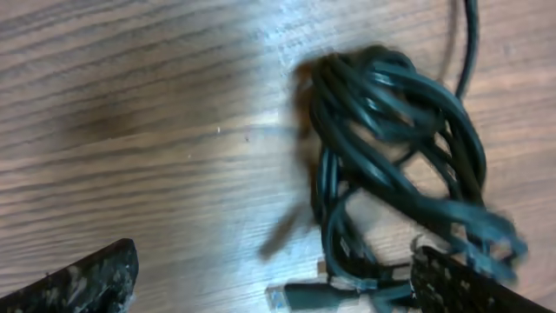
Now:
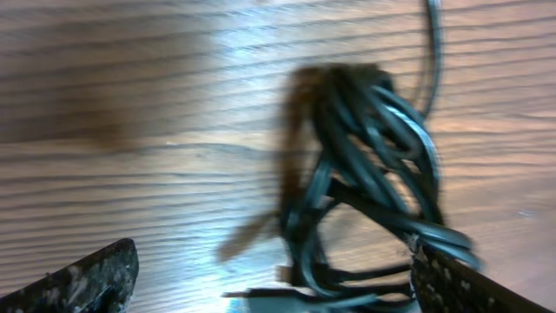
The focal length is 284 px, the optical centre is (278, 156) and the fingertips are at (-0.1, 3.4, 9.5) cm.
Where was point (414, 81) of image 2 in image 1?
[443, 43]
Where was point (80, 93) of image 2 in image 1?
[140, 92]
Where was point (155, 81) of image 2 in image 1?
[201, 72]
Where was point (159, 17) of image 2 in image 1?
[197, 13]
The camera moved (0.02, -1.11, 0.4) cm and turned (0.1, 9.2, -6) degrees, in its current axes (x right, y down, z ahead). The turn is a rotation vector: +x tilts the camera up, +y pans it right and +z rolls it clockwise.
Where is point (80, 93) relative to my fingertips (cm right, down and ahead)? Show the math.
In image 1: (140, 92)
Lens distortion: small
Corrected for the turn = (140, 92) rotated by (-0.1, -9.2, 6) degrees = (87, 68)
Parallax in y = 68 - 93 = -25 px
Pixels from centre = 68 - 156 = -88 px
Depth = (focal length * move down - pixels from centre * move ahead) / parallax = (284 * (-1.11) - (-88) * 0.4) / (-25) = (-315.24 - (-35.2)) / (-25) = -280.04 / (-25) = 11.2 cm
Right of the camera ~ -8.0 cm
Down from the camera ~ -2.5 cm
From the fingertips = (right, down, depth) - fingertips = (-8.0, -2.5, 11.2) - (-0.1, 3.4, 9.5) = (-7.9, -5.9, 1.7) cm
Between the fingers? no
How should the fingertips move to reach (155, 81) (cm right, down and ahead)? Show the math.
In image 1: (201, 72)
Lens distortion: small
Corrected for the turn = (201, 72) rotated by (-0.1, -9.2, 6) degrees = (159, 57)
Parallax in y = 57 - 81 = -24 px
Pixels from centre = 57 - 156 = -99 px
Depth = (focal length * move down - pixels from centre * move ahead) / parallax = (284 * (-1.11) - (-99) * 0.4) / (-24) = (-315.24 - (-39.6)) / (-24) = -275.64 / (-24) = 11.5 cm
Right of the camera = (x - centre x) * depth / focal length = (155 - 278) * 11.5 / 284 = -5.0 cm
Down from the camera = (y - centre y) * depth / focal length = (81 - 156) * 11.5 / 284 = -3.0 cm
From the fingertips = (right, down, depth) - fingertips = (-5.0, -3.0, 11.5) - (-0.1, 3.4, 9.5) = (-4.9, -6.4, 2.0) cm
Between the fingers? no
